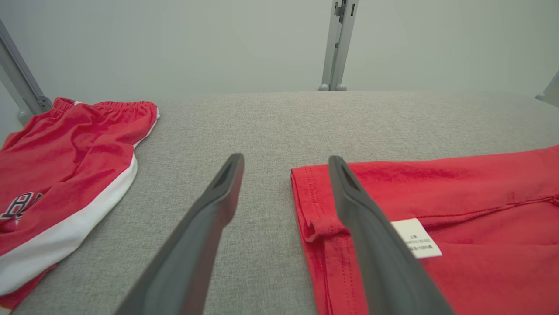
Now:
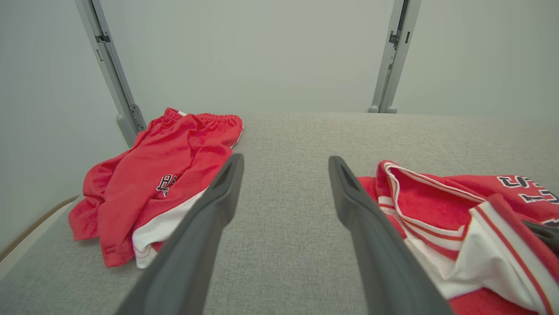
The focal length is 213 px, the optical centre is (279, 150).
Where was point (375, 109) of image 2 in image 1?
[325, 88]
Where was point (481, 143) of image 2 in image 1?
[425, 117]
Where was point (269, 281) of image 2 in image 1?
out of view
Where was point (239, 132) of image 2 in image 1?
[150, 123]
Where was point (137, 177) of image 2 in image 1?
out of view
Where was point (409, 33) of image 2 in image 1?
[354, 4]
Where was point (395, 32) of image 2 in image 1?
[339, 4]
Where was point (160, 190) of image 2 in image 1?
[8, 217]
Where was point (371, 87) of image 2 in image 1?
[320, 65]
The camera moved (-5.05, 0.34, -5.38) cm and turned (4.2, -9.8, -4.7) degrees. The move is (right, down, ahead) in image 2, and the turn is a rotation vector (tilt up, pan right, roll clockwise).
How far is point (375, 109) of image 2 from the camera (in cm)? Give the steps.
Match in image 1: (325, 88)
Lens distortion: small
Corrected for the turn = (325, 88) rotated by (-4.2, 9.8, 4.7) degrees = (368, 107)
Parallax in x = 368 − 375 = -7 px, too small to triangulate
Estimated depth ≈ 83.1 cm
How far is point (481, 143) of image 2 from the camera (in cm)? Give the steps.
Match in image 1: (425, 117)
Lens distortion: too large to triangulate
Estimated depth ≈ 34.7 cm
